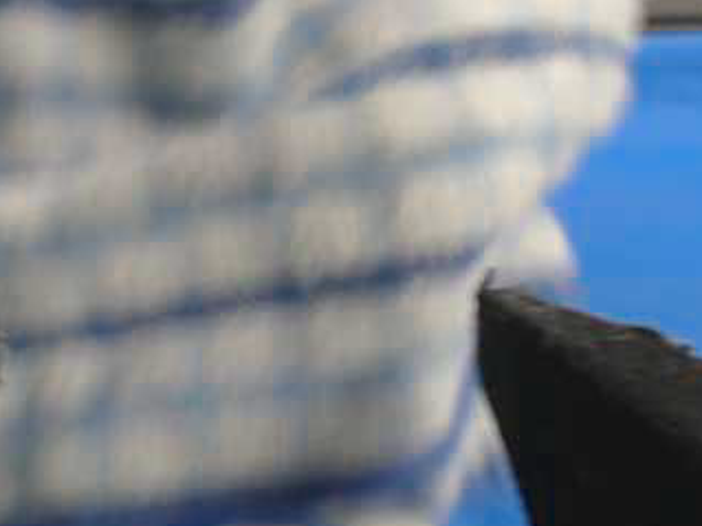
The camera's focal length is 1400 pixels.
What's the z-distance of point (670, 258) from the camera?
58.6 cm
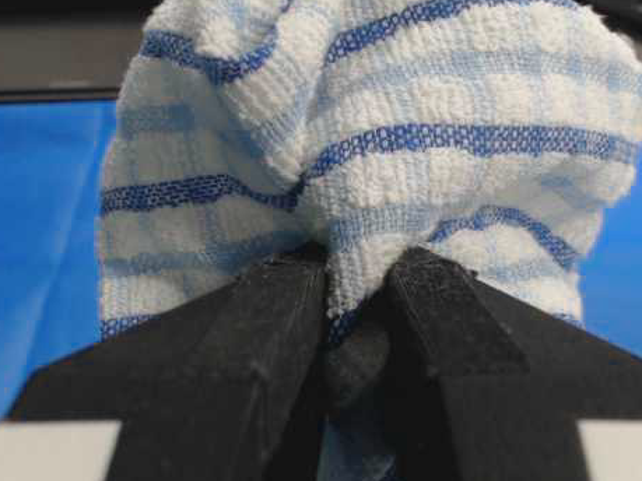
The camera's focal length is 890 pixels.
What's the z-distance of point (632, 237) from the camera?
54.3 cm
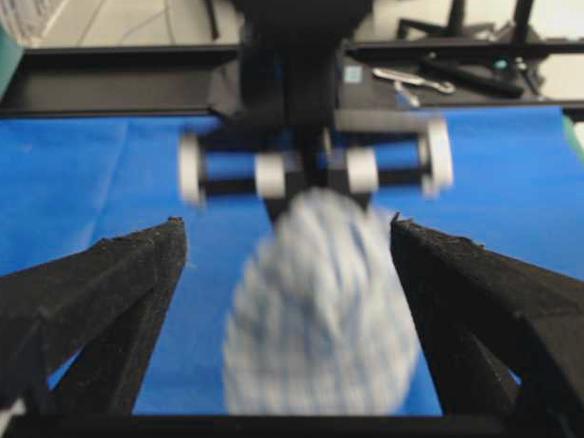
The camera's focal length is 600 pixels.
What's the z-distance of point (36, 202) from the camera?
61.6 cm
